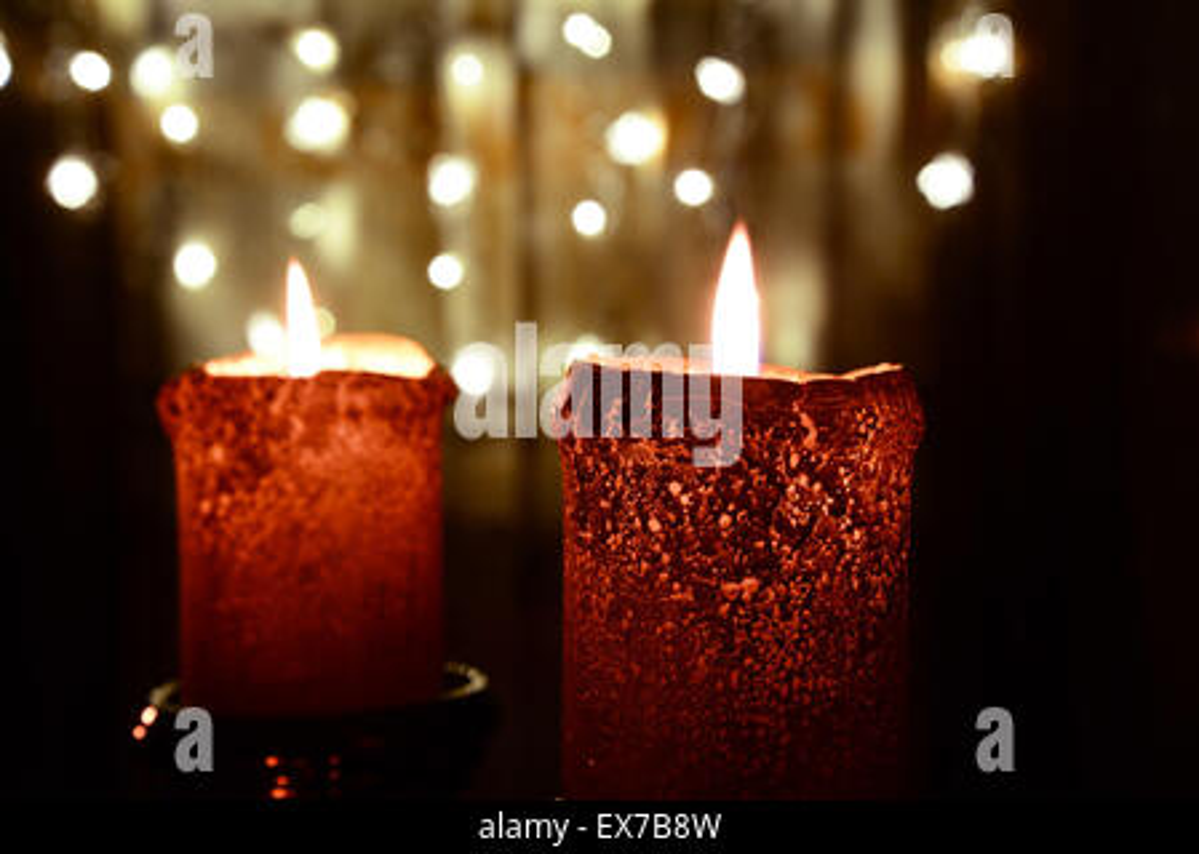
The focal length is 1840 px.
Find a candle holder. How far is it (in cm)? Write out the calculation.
Location: (324, 748)
Edges: (134, 761), (490, 737)
Size in pixels = √((490 − 134)² + (761 − 737)²) = 357 px
Physical size ≈ 8.3 cm
Depth = focal length × physical size ÷ size in pixels = 1840 × 8.3 ÷ 357 = 42.8 cm
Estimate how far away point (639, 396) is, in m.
0.369
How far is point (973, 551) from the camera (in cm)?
62.6
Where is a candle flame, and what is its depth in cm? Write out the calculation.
Location: (738, 310)
Edges: (735, 372), (738, 222)
Size in pixels = √((738 − 735)² + (372 − 222)²) = 150 px
Physical size ≈ 3.2 cm
Depth = focal length × physical size ÷ size in pixels = 1840 × 3.2 ÷ 150 = 39.3 cm
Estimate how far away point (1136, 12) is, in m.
0.598
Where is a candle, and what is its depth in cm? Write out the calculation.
Location: (738, 577)
Edges: (727, 796), (743, 236)
Size in pixels = √((743 − 727)² + (796 − 236)²) = 560 px
Physical size ≈ 11.3 cm
Depth = focal length × physical size ÷ size in pixels = 1840 × 11.3 ÷ 560 = 37.1 cm
